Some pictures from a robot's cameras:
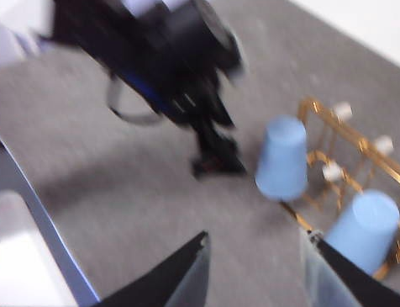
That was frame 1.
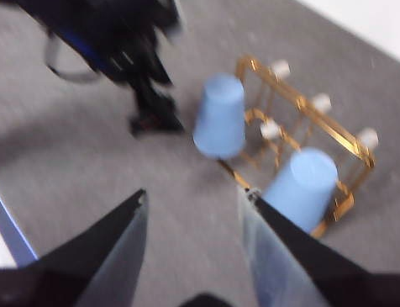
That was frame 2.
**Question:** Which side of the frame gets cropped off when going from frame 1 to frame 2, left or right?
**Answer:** left

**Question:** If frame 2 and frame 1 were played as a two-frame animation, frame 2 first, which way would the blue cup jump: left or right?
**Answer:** right

